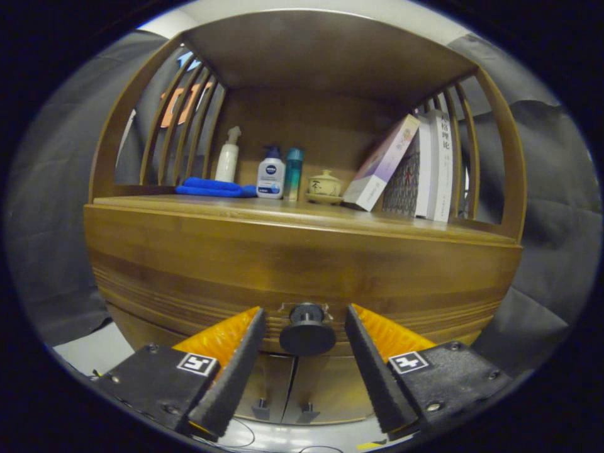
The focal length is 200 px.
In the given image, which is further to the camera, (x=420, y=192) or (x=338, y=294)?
(x=420, y=192)

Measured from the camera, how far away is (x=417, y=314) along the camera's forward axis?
0.473 ft

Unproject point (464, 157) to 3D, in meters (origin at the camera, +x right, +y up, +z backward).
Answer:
(0.308, 0.153, -0.267)

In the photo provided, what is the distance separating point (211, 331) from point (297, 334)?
5.3cm

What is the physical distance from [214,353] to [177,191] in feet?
1.103

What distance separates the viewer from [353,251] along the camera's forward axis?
136 mm

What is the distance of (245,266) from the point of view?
0.138 m

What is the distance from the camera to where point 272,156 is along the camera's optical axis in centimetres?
41.2

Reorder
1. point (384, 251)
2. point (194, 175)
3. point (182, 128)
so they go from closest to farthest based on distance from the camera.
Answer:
point (384, 251)
point (182, 128)
point (194, 175)

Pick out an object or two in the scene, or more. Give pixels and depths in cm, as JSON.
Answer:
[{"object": "books", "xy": [382, 163], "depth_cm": 30.6}, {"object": "towel", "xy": [212, 187], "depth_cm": 32.4}, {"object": "cabinet", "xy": [300, 251], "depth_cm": 13.7}, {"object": "drawer", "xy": [212, 296], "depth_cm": 14.2}, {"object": "bottles", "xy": [270, 179], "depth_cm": 41.0}, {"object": "knob", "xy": [307, 330], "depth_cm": 10.6}]

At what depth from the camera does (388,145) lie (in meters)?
0.324

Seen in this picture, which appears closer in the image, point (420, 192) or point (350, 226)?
point (350, 226)

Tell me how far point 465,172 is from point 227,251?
40.0cm

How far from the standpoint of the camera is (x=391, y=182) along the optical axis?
1.471ft

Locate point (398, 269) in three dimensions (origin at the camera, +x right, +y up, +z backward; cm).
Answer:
(7.3, -3.7, -13.8)

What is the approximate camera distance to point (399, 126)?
311 millimetres

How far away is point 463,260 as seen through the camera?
137 millimetres

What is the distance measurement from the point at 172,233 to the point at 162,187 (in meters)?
0.219
